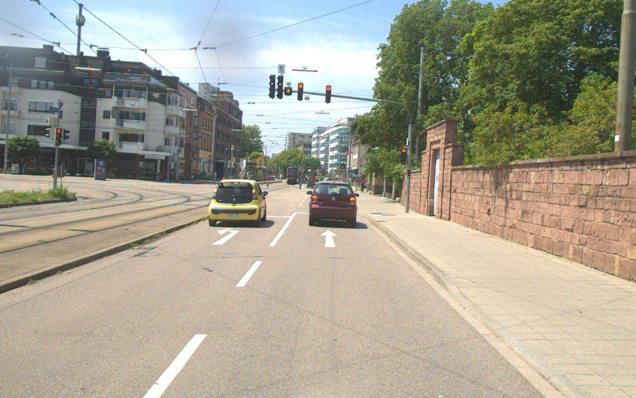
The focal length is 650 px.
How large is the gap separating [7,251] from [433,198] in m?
20.7

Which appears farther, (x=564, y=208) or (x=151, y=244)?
(x=151, y=244)

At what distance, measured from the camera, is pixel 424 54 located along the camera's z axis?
4094 cm

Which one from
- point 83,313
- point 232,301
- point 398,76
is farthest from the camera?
point 398,76

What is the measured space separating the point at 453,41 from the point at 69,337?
131 feet

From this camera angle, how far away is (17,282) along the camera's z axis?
363 inches

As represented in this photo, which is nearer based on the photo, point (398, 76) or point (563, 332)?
point (563, 332)

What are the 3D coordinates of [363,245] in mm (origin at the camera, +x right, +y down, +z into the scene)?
(1085, 1066, 15654)

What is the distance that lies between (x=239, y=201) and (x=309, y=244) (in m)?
5.61

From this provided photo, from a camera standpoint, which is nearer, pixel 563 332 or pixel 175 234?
pixel 563 332

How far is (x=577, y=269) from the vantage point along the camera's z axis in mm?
10976

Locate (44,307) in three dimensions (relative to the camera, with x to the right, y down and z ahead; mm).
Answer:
(-3221, 1216, 7894)

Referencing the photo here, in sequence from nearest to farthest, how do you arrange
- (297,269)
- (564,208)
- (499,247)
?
(297,269) → (564,208) → (499,247)

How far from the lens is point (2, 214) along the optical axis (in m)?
20.5

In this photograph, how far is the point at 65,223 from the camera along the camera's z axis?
18281 mm

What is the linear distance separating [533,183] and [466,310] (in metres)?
7.92

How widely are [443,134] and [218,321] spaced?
67.8 feet

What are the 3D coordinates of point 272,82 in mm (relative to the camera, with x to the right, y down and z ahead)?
(-2237, -5486, 32290)

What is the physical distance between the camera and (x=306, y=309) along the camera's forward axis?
25.7 feet

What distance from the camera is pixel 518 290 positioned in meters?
9.18

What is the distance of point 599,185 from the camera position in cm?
1136

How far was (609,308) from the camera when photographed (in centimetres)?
789

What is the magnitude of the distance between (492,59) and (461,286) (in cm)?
2461
